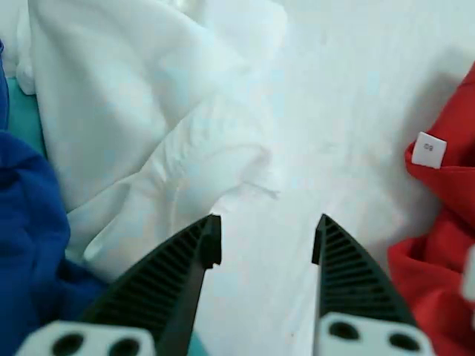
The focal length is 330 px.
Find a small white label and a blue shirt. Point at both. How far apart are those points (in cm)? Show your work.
Small white label: at (429, 150), depth ≈ 18.1 cm
Blue shirt: at (30, 222), depth ≈ 15.8 cm
Gap across the image ≈ 20.3 cm
Depth gap = 18.1 - 15.8 = 2.3 cm
Distance = sqrt(gap across the image^2 + depth gap^2) = sqrt(20.3^2 + 2.3^2) = 20.4 cm
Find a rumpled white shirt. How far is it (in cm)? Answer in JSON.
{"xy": [148, 110], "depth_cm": 16.7}
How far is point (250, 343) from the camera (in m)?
0.206
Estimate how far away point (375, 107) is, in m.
0.196
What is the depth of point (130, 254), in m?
0.158
